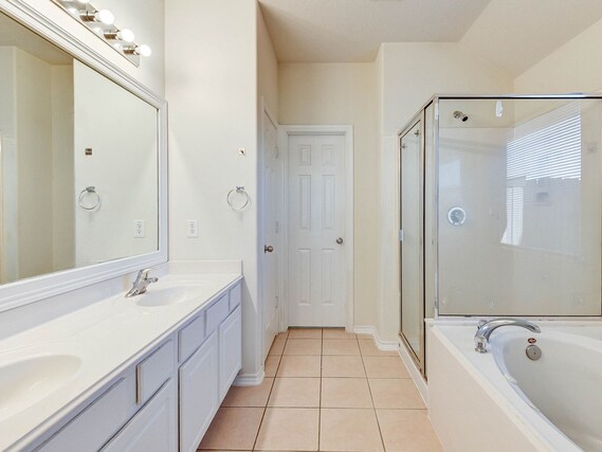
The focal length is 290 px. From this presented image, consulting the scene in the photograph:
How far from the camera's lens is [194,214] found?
6.56ft

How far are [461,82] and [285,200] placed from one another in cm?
193

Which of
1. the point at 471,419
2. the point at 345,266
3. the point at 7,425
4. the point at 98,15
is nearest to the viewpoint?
the point at 7,425

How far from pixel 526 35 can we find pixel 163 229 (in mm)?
2920

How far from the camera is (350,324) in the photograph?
286cm

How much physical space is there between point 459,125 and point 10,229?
244 cm

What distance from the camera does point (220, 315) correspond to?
1.61 metres

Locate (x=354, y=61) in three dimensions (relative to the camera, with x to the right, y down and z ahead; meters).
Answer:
(0.54, -1.63, 2.81)

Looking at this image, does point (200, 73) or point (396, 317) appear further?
point (396, 317)

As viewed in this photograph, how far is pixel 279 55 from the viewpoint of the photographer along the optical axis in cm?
274

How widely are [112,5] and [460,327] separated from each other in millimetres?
2538

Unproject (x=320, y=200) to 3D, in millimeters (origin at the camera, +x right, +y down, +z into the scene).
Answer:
(201, -261, 2922)

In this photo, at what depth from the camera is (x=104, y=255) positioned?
4.91 ft

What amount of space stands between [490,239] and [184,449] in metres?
2.23

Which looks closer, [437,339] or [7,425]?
[7,425]

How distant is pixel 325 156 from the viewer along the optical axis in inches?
115

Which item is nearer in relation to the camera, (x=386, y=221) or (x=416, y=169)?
(x=416, y=169)

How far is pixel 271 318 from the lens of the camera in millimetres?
2546

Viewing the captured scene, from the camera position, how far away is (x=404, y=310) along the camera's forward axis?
2413 mm

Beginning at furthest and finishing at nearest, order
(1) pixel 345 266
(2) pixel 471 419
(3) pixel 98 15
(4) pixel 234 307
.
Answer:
1. (1) pixel 345 266
2. (4) pixel 234 307
3. (3) pixel 98 15
4. (2) pixel 471 419

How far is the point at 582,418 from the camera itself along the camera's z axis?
50.3 inches

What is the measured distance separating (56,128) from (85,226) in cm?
43

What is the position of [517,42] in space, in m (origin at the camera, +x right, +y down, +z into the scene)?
(1.65, -1.39, 2.11)
